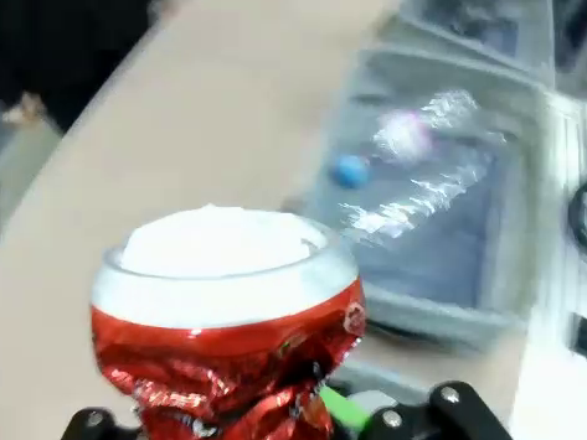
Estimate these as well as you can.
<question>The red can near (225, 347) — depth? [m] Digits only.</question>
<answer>0.097</answer>
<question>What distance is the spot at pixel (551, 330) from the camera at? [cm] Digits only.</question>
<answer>56.6</answer>
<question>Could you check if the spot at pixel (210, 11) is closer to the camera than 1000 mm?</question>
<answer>yep</answer>
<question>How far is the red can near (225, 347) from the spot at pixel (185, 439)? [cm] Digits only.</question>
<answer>2.9</answer>
